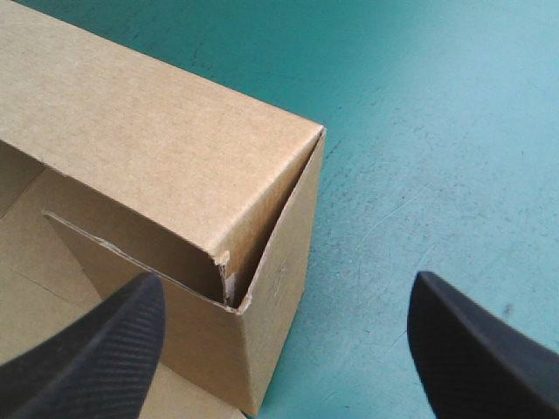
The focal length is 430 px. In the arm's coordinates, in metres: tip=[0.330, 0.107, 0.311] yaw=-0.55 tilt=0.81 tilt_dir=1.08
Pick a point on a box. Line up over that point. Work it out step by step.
Box: pixel (160, 170)
Where the gripper would land: (293, 362)
Gap right in the picture ≈ -0.052 m
Gap up in the picture ≈ 0.058 m
Picture right, in the arm's axes = (cos(yaw), sin(yaw)) = (cos(-0.55), sin(-0.55)) = (0.853, -0.523)
Picture up, in the arm's axes = (-sin(yaw), cos(yaw)) = (0.523, 0.853)
Move = gap right * picture right + gap up * picture up = -0.052 * (0.853, -0.523) + 0.058 * (0.523, 0.853) = (-0.014, 0.077) m
Target = tip + move = (0.330, 0.107) + (-0.014, 0.077) = (0.316, 0.184) m
Length of the move = sqrt((-0.014)^2 + 0.077^2) = 0.078 m
Lined up before moving (within 0.02 m)? 0.078 >= 0.02, so no
